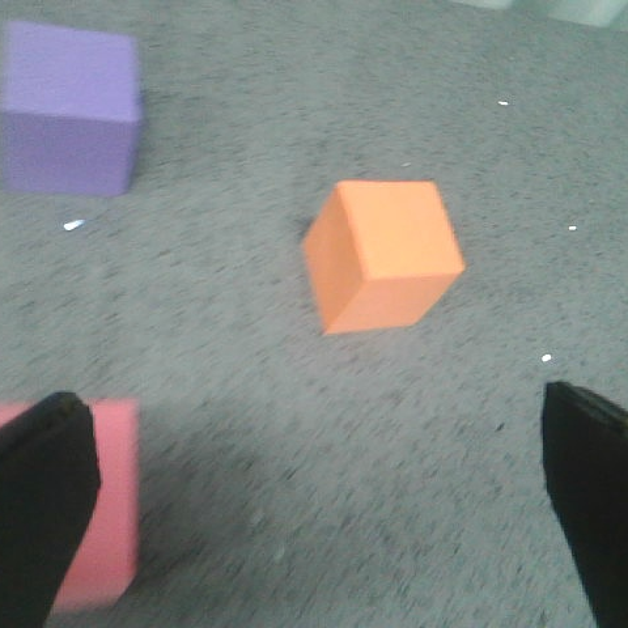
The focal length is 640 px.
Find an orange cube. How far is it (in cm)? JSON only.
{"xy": [382, 247], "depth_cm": 32.3}
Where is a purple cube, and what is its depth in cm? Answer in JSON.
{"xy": [68, 104], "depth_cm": 30.3}
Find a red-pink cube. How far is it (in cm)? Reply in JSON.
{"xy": [102, 569], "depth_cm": 21.1}
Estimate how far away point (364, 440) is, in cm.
33.3
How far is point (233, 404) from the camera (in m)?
0.319
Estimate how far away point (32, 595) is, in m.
0.082
